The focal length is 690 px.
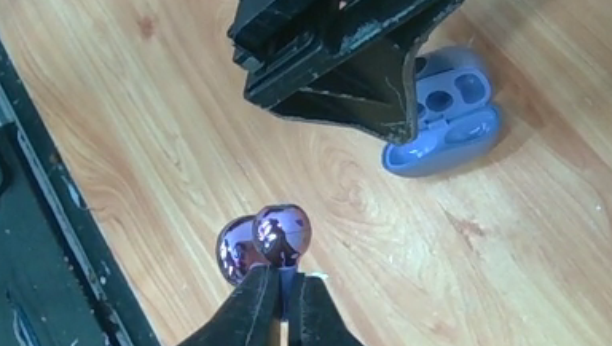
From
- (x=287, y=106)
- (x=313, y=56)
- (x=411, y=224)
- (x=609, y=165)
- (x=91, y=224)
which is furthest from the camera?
(x=91, y=224)

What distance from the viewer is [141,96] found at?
0.469 metres

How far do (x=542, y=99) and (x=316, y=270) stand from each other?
0.151m

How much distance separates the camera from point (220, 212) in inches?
16.65

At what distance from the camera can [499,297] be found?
13.00 inches

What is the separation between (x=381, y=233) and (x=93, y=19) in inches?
10.90

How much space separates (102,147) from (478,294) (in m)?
0.282

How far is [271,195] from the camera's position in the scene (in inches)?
15.94

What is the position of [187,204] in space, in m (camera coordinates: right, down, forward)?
(-0.076, 0.021, 0.438)

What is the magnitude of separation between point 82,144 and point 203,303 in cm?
15.8

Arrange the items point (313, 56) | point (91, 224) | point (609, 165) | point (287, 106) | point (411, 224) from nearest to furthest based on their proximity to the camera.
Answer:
point (313, 56) < point (287, 106) < point (609, 165) < point (411, 224) < point (91, 224)

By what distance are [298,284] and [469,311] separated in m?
0.226

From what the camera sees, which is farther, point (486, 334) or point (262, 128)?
point (262, 128)

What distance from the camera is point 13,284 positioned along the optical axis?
0.513m

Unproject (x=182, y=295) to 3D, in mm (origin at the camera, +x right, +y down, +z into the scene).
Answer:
(-78, 78, 432)

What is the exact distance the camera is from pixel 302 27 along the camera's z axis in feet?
0.819

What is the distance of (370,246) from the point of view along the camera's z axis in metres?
0.368

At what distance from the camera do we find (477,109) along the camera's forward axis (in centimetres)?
33.1

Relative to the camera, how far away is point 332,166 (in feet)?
1.268

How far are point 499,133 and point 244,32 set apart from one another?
0.145 metres

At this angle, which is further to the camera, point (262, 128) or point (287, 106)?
point (262, 128)

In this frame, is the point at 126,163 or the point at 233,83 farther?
the point at 126,163

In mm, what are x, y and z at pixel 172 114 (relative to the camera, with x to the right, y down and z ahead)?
(-87, -38, 453)
